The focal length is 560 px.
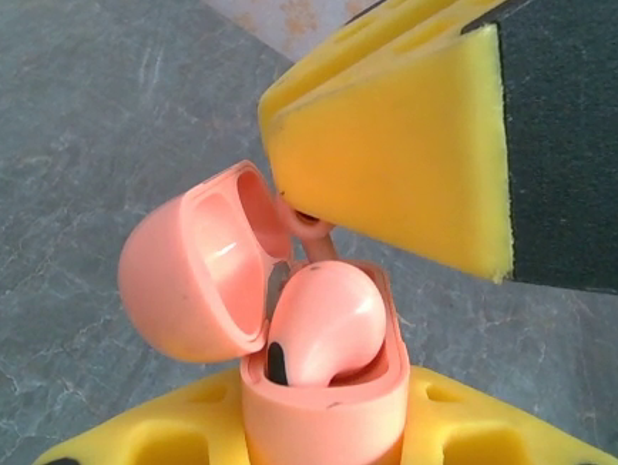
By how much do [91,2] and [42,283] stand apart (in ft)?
1.310

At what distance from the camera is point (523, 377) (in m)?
0.454

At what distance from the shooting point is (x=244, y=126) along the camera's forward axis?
553 millimetres

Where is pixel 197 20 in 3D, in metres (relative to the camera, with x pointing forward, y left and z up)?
(0.680, 0.139, 0.263)

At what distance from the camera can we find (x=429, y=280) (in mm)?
495

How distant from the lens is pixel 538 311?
526 mm

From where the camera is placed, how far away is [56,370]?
31.4 cm

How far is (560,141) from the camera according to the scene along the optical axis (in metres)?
0.070

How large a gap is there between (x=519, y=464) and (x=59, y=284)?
33.6cm

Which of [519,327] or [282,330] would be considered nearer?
[282,330]

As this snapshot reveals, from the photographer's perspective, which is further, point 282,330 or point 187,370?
point 187,370

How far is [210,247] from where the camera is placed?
0.079 m

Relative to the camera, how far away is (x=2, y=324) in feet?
1.052

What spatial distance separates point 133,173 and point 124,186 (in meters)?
0.019

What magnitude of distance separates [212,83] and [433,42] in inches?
21.46

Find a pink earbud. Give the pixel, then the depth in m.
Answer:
(328, 327), 0.068 m

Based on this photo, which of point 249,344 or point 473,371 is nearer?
point 249,344

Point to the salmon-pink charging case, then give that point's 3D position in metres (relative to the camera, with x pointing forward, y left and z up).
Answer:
[322, 455], at (0.064, -0.002, -0.025)

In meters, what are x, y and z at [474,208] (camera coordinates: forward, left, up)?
(0.074, -0.022, 0.003)

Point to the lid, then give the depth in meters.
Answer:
(190, 277), 0.060 meters
